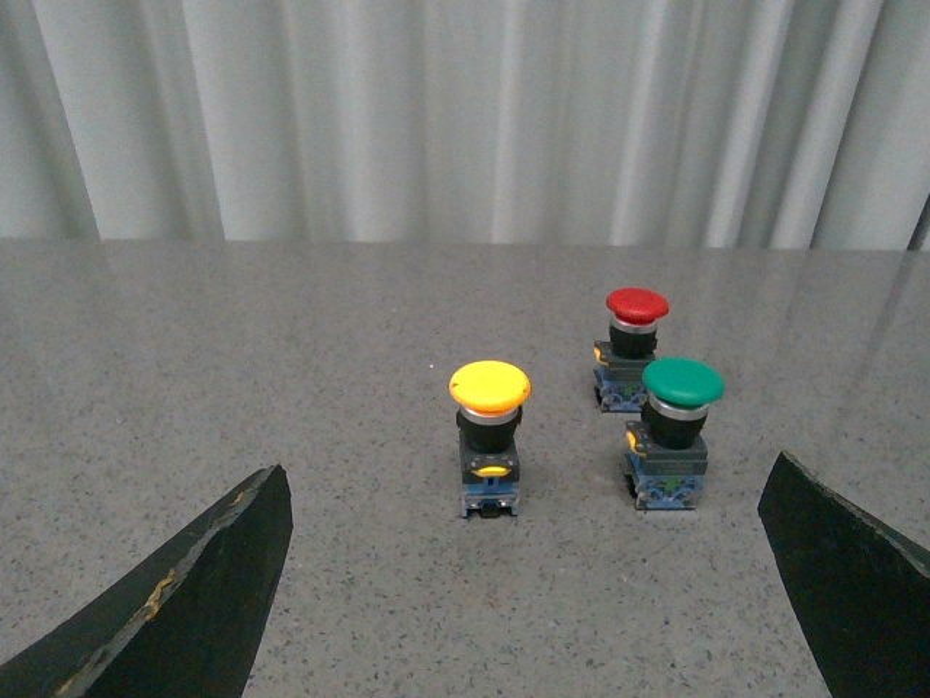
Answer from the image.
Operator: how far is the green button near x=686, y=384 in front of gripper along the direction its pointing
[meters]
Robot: 0.156 m.
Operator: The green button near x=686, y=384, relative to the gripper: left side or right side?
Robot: Right.
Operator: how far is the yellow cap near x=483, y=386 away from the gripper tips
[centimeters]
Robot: 17.6 cm.
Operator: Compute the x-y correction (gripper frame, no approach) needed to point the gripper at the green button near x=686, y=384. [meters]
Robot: 0.098 m to the right, then 0.080 m down.
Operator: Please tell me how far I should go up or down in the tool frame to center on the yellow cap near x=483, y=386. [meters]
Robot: 0.081 m down.
